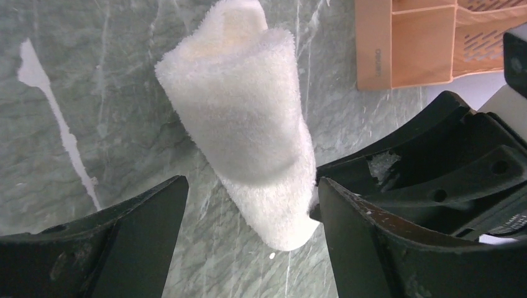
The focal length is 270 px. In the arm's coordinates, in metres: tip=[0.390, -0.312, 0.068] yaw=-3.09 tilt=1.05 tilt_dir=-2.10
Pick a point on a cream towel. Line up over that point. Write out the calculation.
Cream towel: at (227, 76)
Where the gripper would land: (219, 174)
Error right in the picture: about -0.019 m, ignoring height (the point only appears right of the landing spot because of the viewpoint)
Error up in the picture: about 0.054 m
Picture right, in the arm's axes = (cos(yaw), sin(yaw)) = (cos(-3.09), sin(-3.09)) = (-0.999, -0.052)
Picture up, in the arm's axes = (-sin(yaw), cos(yaw)) = (0.052, -0.999)
Move = error right * picture right + error up * picture up = -0.019 * (-0.999, -0.052) + 0.054 * (0.052, -0.999) = (0.022, -0.053) m
Goal = tip + move = (0.390, -0.312) + (0.022, -0.053) = (0.412, -0.365) m
Distance to move = sqrt(0.022^2 + (-0.053)^2) = 0.057 m
Lined up already (within 0.02 m)? 0.057 >= 0.02, so no
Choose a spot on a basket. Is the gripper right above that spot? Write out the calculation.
Basket: at (429, 40)
Where the gripper would land: (219, 174)
Error right in the picture: about 0.271 m
Error up in the picture: about 0.137 m
Picture right, in the arm's axes = (cos(yaw), sin(yaw)) = (cos(-3.09), sin(-3.09)) = (-0.999, -0.052)
Picture up, in the arm's axes = (-sin(yaw), cos(yaw)) = (0.052, -0.999)
Move = error right * picture right + error up * picture up = 0.271 * (-0.999, -0.052) + 0.137 * (0.052, -0.999) = (-0.264, -0.151) m
Goal = tip + move = (0.390, -0.312) + (-0.264, -0.151) = (0.126, -0.463) m
Distance to move = sqrt((-0.264)^2 + (-0.151)^2) = 0.304 m
Lined up (within 0.02 m)? 0.304 >= 0.02, so no
